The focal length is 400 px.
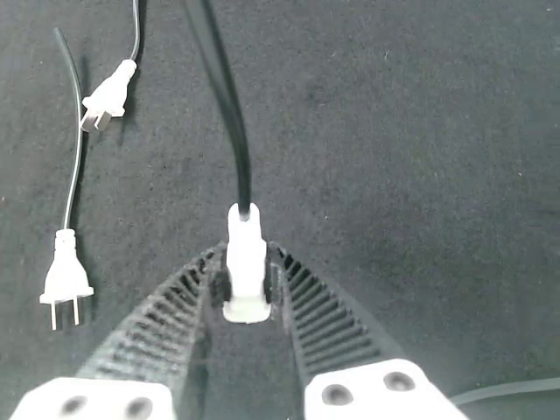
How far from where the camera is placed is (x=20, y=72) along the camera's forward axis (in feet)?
0.847

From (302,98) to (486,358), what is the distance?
0.165 meters

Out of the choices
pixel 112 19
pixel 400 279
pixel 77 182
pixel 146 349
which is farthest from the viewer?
pixel 112 19

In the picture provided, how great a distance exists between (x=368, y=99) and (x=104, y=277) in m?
0.177

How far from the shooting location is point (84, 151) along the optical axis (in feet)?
0.779

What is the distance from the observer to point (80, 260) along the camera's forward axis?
219 millimetres

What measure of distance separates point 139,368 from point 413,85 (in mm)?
209

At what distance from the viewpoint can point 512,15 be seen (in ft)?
0.774

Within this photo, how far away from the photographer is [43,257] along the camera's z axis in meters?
0.222

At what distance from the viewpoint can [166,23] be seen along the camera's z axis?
0.844 ft

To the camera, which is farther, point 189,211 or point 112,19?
point 112,19

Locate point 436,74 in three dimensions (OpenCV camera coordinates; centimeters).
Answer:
(9.3, -7.4, 23.0)

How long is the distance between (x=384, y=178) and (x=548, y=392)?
125 mm

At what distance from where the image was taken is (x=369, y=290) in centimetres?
20.1

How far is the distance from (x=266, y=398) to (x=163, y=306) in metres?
0.117

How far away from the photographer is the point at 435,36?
23.7 centimetres

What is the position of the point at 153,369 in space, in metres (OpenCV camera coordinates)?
(-0.025, 0.034, 0.081)

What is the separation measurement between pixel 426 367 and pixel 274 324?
0.246ft

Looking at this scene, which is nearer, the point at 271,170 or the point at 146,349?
the point at 146,349

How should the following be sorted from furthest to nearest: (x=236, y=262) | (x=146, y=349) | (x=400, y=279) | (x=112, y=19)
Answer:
1. (x=112, y=19)
2. (x=400, y=279)
3. (x=236, y=262)
4. (x=146, y=349)

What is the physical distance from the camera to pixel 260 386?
19.3cm

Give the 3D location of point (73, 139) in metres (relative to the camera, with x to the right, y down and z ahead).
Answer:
(-0.122, -0.039, 0.241)

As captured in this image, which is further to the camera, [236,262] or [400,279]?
[400,279]
